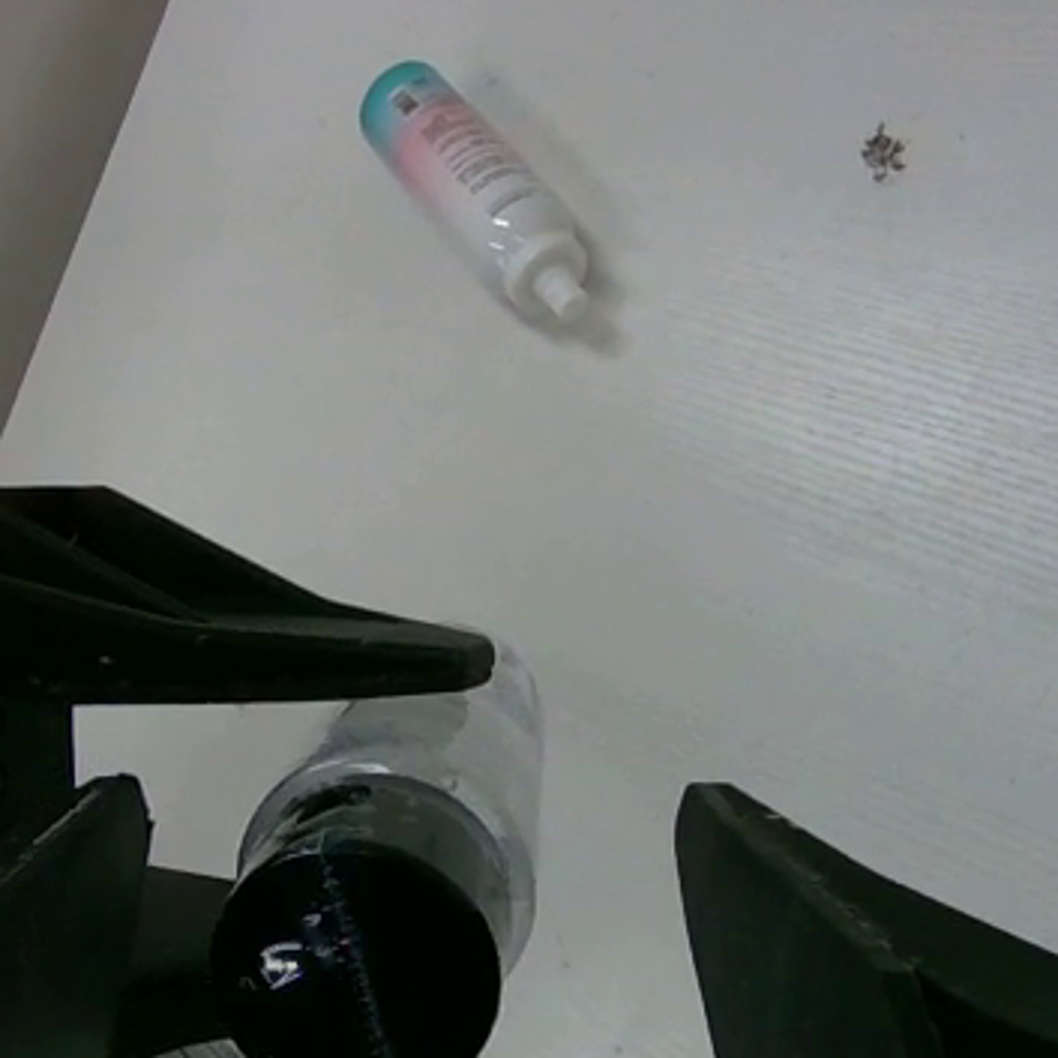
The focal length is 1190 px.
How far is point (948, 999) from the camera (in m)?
0.077
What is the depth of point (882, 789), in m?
0.381
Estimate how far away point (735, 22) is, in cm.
46.8
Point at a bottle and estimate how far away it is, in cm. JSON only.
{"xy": [439, 148], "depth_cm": 49.4}
